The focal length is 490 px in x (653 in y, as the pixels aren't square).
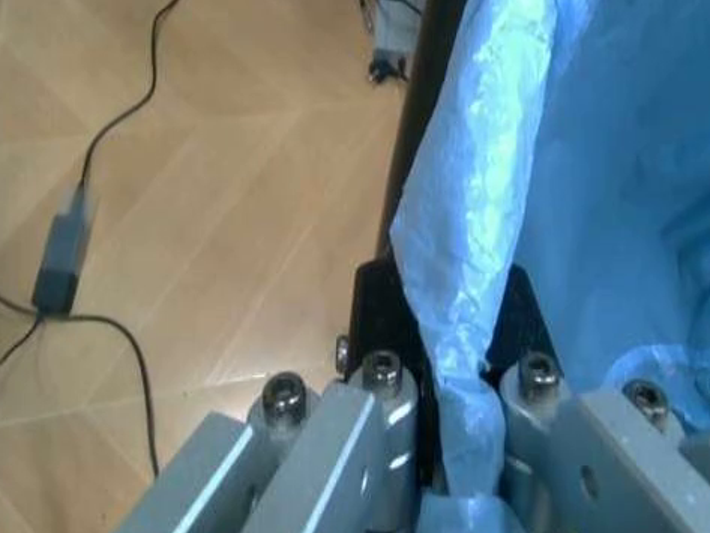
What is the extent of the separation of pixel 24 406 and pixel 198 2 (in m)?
0.674

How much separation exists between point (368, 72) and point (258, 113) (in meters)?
0.238

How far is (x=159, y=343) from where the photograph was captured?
0.868m

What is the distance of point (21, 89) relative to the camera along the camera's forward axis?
39.40 inches

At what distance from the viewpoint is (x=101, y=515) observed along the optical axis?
79.0cm

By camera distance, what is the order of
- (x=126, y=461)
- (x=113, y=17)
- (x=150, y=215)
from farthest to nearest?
(x=113, y=17), (x=150, y=215), (x=126, y=461)

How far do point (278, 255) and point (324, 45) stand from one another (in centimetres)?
37.4

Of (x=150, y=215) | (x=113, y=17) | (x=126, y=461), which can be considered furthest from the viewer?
(x=113, y=17)

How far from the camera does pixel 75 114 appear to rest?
98.7cm

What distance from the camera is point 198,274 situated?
2.964ft

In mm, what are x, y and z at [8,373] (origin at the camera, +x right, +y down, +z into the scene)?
(-569, 131, 849)

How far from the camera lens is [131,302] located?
0.886m

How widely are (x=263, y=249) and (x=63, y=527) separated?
1.463 feet

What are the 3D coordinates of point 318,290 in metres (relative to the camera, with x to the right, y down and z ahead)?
(-0.062, 0.032, 0.899)

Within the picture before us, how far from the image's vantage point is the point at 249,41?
104.5cm

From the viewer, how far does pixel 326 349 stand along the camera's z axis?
865 millimetres

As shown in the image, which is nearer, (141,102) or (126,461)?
(126,461)

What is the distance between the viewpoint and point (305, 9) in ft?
3.518

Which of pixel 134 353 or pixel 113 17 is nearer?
pixel 134 353

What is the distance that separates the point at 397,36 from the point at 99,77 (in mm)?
606

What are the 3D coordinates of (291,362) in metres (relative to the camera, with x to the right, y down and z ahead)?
(-0.106, 0.124, 0.860)

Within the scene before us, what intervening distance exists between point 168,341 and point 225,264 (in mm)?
137
